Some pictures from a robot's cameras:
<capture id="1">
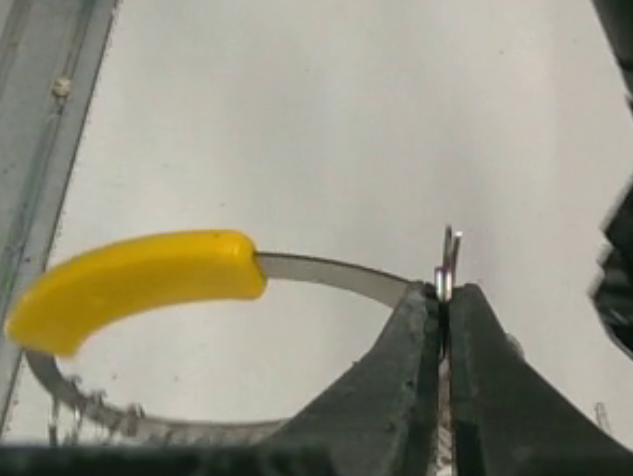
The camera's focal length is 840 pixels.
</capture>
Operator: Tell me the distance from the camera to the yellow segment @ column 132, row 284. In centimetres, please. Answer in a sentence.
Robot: The yellow segment @ column 132, row 284 sits 16.1 cm from the camera.
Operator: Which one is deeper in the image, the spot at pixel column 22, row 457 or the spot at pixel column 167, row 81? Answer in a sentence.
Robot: Comparing the spot at pixel column 22, row 457 and the spot at pixel column 167, row 81, the more distant object is the spot at pixel column 167, row 81.
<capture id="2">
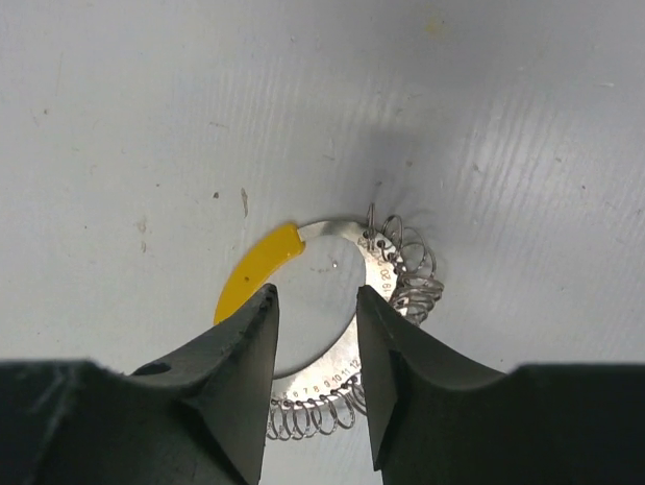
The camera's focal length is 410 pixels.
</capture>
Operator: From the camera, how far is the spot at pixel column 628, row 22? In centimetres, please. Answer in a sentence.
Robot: The distance between the lens and the spot at pixel column 628, row 22 is 15.1 cm.
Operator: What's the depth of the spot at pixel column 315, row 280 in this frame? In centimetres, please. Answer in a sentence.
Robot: Measured from the camera, the spot at pixel column 315, row 280 is 21.6 cm away.
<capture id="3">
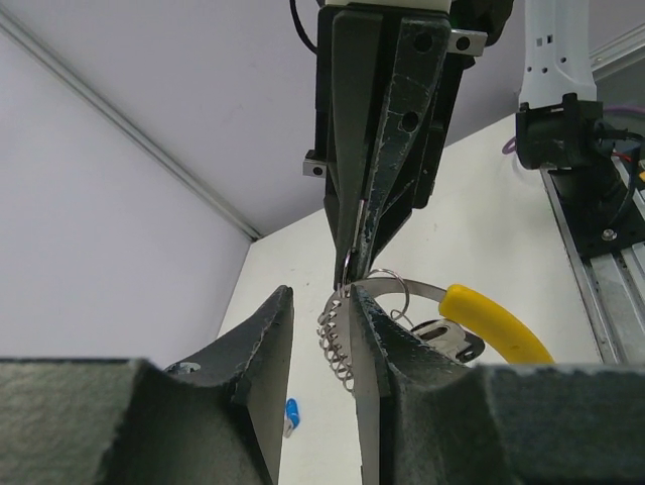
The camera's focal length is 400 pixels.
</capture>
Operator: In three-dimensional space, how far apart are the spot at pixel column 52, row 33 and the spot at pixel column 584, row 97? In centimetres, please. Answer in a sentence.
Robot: The Euclidean distance from the spot at pixel column 52, row 33 to the spot at pixel column 584, row 97 measures 92.1 cm.
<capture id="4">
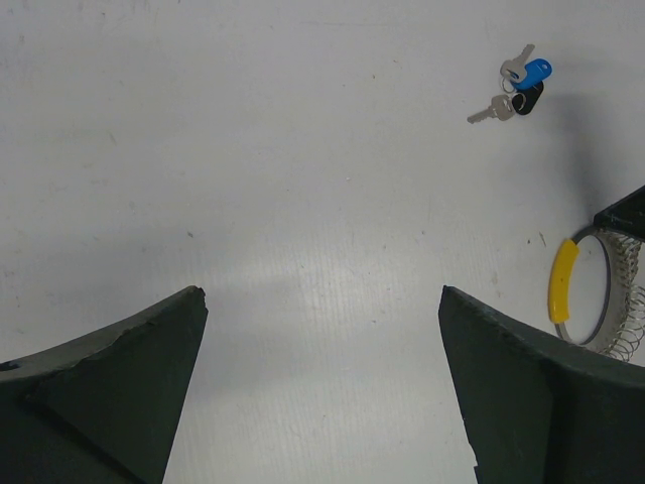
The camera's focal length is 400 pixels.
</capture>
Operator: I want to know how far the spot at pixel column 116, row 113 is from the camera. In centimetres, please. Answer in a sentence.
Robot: The distance between the lens and the spot at pixel column 116, row 113 is 29.4 cm.
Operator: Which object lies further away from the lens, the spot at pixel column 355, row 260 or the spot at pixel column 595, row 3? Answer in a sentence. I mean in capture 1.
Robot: Between the spot at pixel column 355, row 260 and the spot at pixel column 595, row 3, the more distant from the lens is the spot at pixel column 355, row 260.
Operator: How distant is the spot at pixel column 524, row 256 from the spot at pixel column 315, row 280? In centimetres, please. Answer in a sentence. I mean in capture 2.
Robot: The vector from the spot at pixel column 315, row 280 to the spot at pixel column 524, row 256 has a length of 10.3 cm.
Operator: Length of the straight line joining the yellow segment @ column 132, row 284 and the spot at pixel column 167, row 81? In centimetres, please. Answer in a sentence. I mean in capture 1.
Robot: The actual distance between the yellow segment @ column 132, row 284 and the spot at pixel column 167, row 81 is close to 34.7 cm.
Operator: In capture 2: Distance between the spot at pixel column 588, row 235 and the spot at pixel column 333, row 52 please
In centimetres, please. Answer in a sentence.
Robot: The real-world distance between the spot at pixel column 588, row 235 and the spot at pixel column 333, row 52 is approximately 13.8 cm.
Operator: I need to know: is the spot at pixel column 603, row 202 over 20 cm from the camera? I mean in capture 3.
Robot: Yes.
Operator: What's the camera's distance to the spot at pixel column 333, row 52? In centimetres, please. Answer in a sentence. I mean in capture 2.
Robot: The spot at pixel column 333, row 52 has a depth from the camera of 17.9 cm.
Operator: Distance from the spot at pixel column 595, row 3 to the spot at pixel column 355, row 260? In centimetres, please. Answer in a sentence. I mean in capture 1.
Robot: The Euclidean distance from the spot at pixel column 355, row 260 to the spot at pixel column 595, row 3 measures 28.5 cm.
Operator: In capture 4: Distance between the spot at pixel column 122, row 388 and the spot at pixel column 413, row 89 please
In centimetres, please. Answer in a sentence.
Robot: In the real scene, the spot at pixel column 122, row 388 and the spot at pixel column 413, row 89 are separated by 34.5 cm, point to point.
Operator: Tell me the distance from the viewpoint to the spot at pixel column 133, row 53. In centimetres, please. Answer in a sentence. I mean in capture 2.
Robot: In camera coordinates, the spot at pixel column 133, row 53 has a depth of 20.2 cm.
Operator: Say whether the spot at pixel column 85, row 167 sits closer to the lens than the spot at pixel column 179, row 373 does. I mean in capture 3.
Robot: No.
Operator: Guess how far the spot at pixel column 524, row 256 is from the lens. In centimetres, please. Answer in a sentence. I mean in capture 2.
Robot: The depth of the spot at pixel column 524, row 256 is 18.6 cm.
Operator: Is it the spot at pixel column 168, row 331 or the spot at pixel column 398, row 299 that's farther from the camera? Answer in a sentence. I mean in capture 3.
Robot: Ranking the spot at pixel column 168, row 331 and the spot at pixel column 398, row 299 by depth, the farther comes out as the spot at pixel column 168, row 331.
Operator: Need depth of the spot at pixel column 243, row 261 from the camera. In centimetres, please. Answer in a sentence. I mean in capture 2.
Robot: From the lens, the spot at pixel column 243, row 261 is about 22.1 cm away.
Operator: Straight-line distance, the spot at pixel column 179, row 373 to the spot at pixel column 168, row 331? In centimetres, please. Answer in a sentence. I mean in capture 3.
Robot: Between the spot at pixel column 179, row 373 and the spot at pixel column 168, row 331, the distance is 82.7 cm.
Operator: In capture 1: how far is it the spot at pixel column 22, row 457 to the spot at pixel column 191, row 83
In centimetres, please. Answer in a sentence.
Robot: The spot at pixel column 191, row 83 lies at a distance from the spot at pixel column 22, row 457 of about 47.3 cm.
